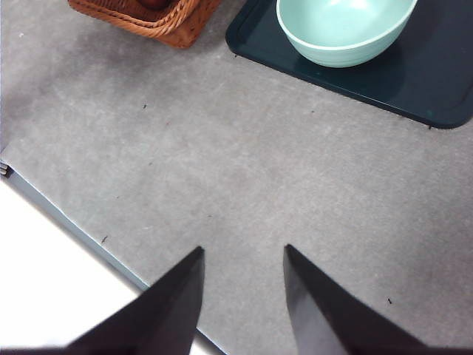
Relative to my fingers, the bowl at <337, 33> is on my right.
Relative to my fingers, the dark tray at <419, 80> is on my right.
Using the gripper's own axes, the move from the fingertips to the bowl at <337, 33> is 3.9 inches to the right, 3.3 inches up and 10.7 inches forward.
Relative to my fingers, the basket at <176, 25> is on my left.
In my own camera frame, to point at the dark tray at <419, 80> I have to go up.
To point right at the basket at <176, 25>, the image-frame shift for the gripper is up.
